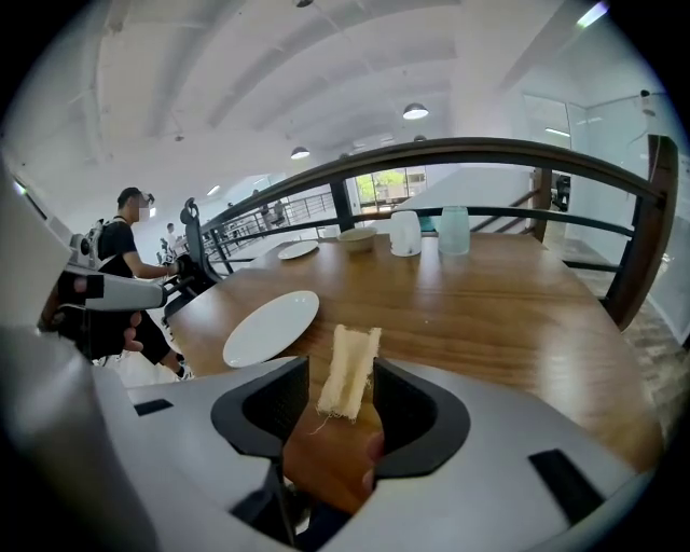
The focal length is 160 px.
1. What's the camera depth reading for the sponge at (348, 371), in centimeters?
15.8 cm
2. What's the distance to the surface at (468, 288) from the camera position, in centimeters?
22.3 cm
3. The surface at (210, 201) — depth, in centimeters?
345.1 cm
4. Quick one: depth of the surface at (455, 312), in centimeters?
19.4 cm
5. Calculate the distance from the surface at (455, 312) to the surface at (452, 253). Measure in centimeters.
19.2 cm
